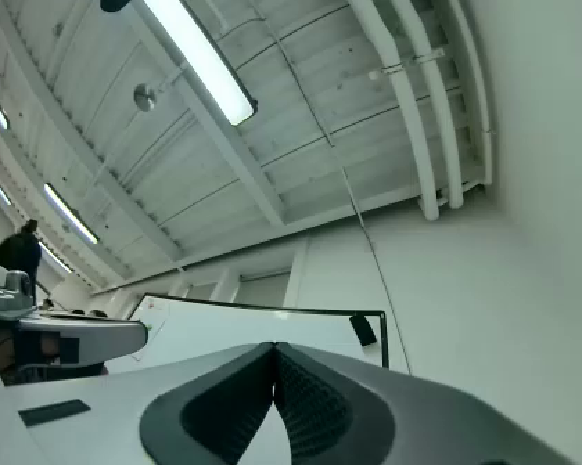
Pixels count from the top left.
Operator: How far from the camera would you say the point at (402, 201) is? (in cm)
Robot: Approximately 168.6 centimetres
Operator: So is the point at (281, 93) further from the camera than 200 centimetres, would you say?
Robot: No
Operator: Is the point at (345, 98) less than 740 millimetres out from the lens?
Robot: No
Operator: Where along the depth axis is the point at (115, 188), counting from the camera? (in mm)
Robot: Approximately 2089 millimetres
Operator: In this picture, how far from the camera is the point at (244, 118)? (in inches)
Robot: Approximately 46.8 inches
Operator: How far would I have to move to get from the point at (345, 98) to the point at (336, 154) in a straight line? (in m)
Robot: Approximately 0.410 metres
